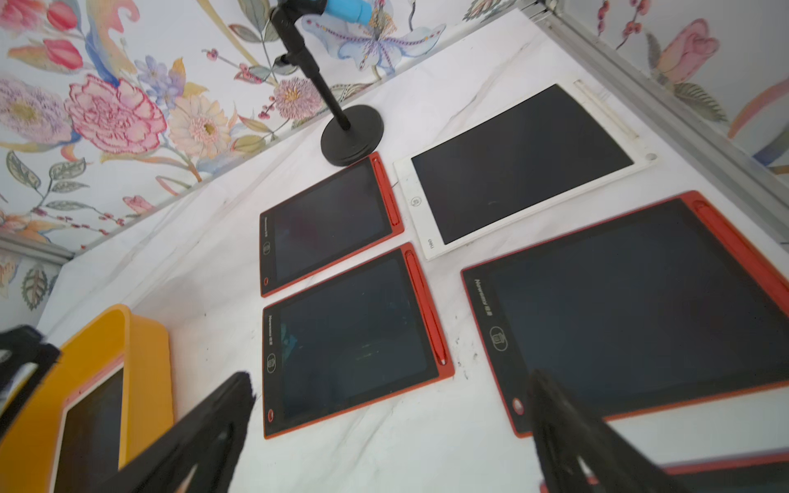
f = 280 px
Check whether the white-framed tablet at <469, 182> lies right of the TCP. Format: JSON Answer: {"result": true}
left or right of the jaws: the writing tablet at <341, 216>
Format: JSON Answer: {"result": "left"}
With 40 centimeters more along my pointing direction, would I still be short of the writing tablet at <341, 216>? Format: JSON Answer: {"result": false}
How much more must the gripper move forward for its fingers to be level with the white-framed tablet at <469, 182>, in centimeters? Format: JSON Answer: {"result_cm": 27.7}
